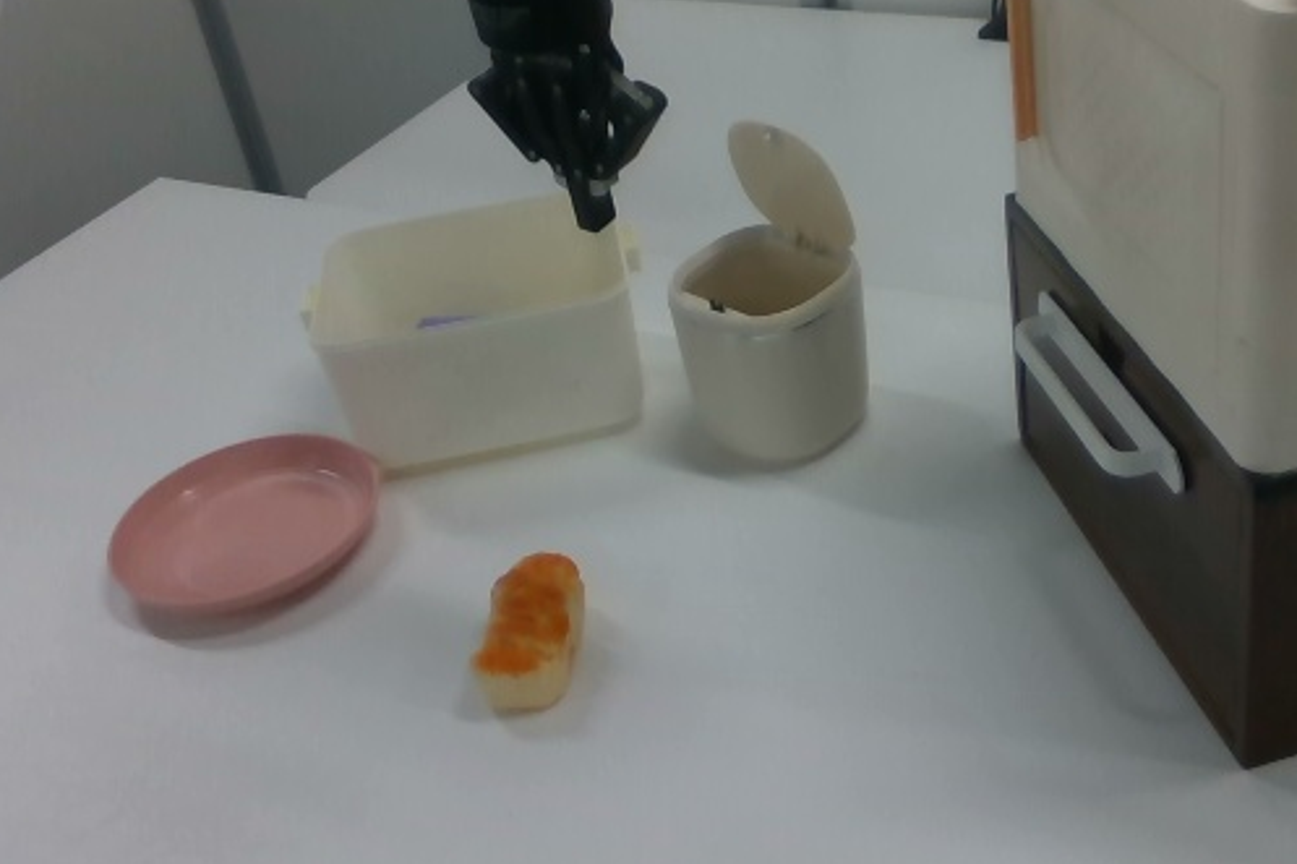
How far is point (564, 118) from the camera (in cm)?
87.5
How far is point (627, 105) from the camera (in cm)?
85.3
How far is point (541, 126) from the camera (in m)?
0.89
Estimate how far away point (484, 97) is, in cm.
90.9
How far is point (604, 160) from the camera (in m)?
0.89
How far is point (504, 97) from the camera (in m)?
0.91
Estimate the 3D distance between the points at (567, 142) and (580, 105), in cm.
2.5
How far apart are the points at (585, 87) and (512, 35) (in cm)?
5.1
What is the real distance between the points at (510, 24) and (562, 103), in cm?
5.7
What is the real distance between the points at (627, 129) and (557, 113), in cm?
4.5
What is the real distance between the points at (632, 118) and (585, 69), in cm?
3.7
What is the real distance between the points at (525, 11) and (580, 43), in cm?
3.4
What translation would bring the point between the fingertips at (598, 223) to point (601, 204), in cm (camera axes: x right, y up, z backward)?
0.4, 0.9, 2.2
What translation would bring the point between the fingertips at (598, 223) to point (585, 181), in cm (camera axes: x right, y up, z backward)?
-0.4, 2.2, 2.9
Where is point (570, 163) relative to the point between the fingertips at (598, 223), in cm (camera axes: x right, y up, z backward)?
-1.3, 3.2, 2.9
